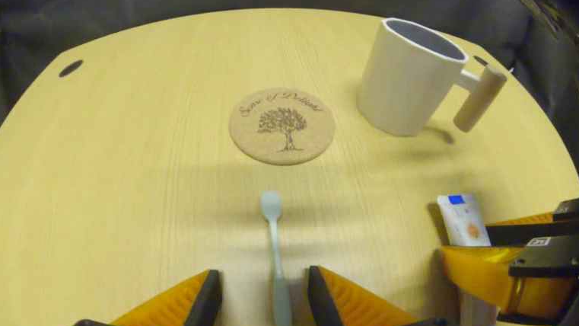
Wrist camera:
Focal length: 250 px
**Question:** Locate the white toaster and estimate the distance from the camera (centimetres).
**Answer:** There isn't a white toaster in this view.

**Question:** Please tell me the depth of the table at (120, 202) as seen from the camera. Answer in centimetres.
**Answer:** It's roughly 15.9 centimetres from the lens.

